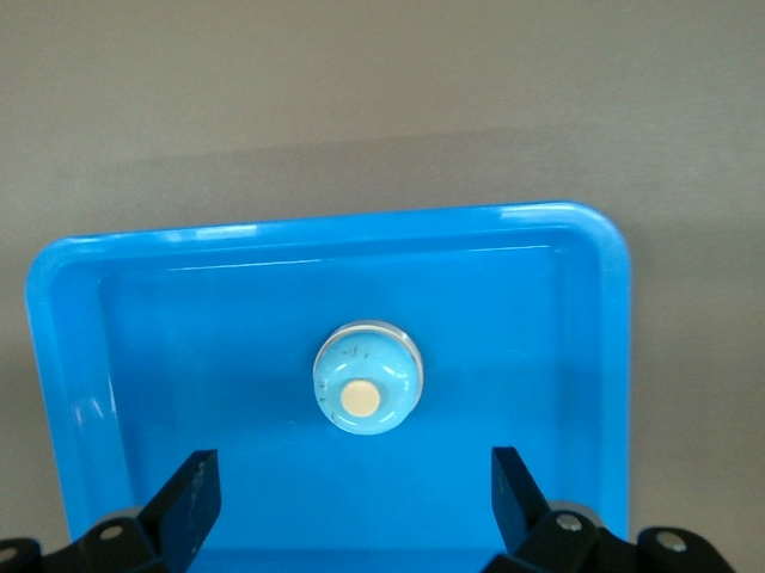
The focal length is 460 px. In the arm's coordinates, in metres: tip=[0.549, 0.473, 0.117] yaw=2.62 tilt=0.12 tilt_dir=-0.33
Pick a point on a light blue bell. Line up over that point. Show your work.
Light blue bell: at (367, 377)
Going straight down, the gripper lands at: (380, 383)
Offset right in the image ≈ -0.006 m
Offset up in the image ≈ 0.003 m
Image right, in the arm's axes = (cos(yaw), sin(yaw)) = (cos(2.62), sin(2.62)) = (-0.867, 0.498)
Image up, in the arm's axes = (-sin(yaw), cos(yaw)) = (-0.498, -0.867)
Move = offset right · image right + offset up · image up = -0.006 · (-0.867, 0.498) + 0.003 · (-0.498, -0.867) = (0.004, -0.006) m
New position = tip + move = (0.549, 0.473) + (0.004, -0.006) = (0.553, 0.467) m
Length of the move = √(0.004² + (-0.006)²) = 0.007 m
Lined up before the move (within 0.02 m)? 0.007 < 0.02, so yes
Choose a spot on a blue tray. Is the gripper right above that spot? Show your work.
Blue tray: at (324, 228)
Going straight down, the gripper lands at: (380, 383)
Offset right in the image ≈ -0.028 m
Offset up in the image ≈ 0.079 m
Image right, in the arm's axes = (cos(yaw), sin(yaw)) = (cos(2.62), sin(2.62)) = (-0.867, 0.498)
Image up, in the arm's axes = (-sin(yaw), cos(yaw)) = (-0.498, -0.867)
Move = offset right · image right + offset up · image up = -0.028 · (-0.867, 0.498) + 0.079 · (-0.498, -0.867) = (-0.015, -0.082) m
New position = tip + move = (0.549, 0.473) + (-0.015, -0.082) = (0.534, 0.391) m
Length of the move = √((-0.015)² + (-0.082)²) = 0.083 m
Lined up (within 0.02 m)? 0.083 ≥ 0.02, so no
